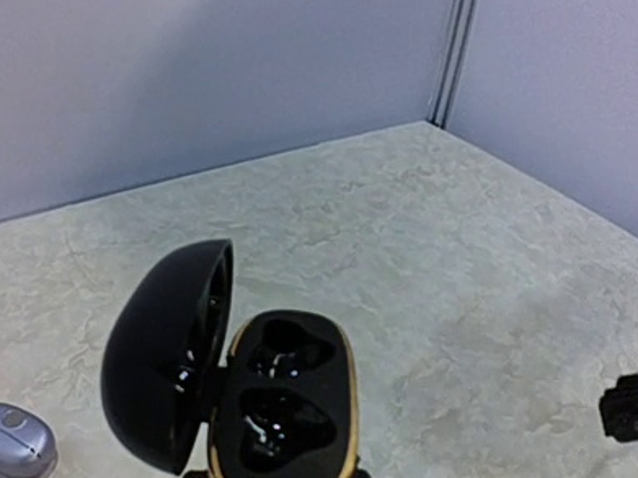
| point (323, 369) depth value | 0.095 meters. |
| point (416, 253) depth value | 0.617 meters. |
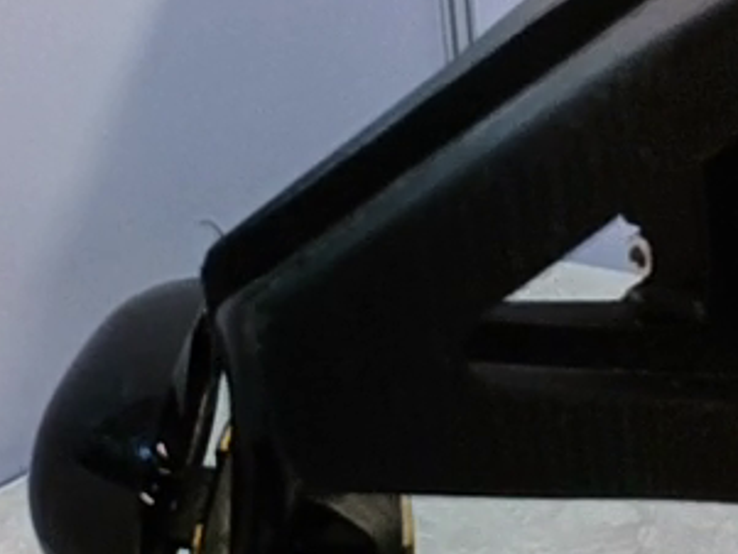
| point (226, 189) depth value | 0.771 meters. |
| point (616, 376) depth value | 0.067 meters. |
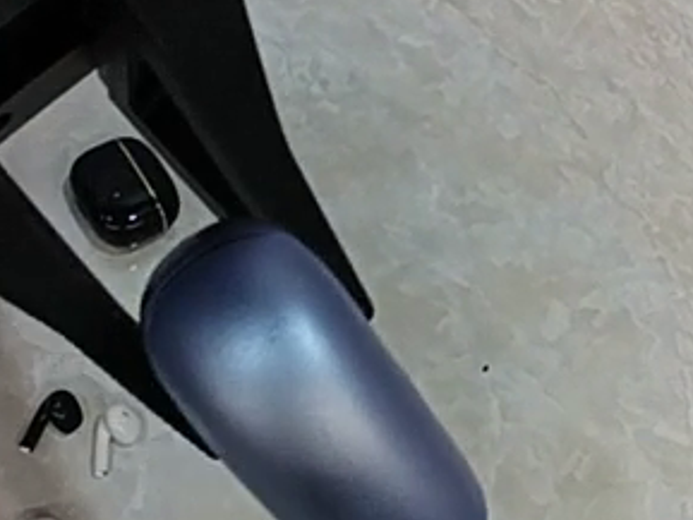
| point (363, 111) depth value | 0.457 meters. |
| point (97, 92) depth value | 0.416 meters. |
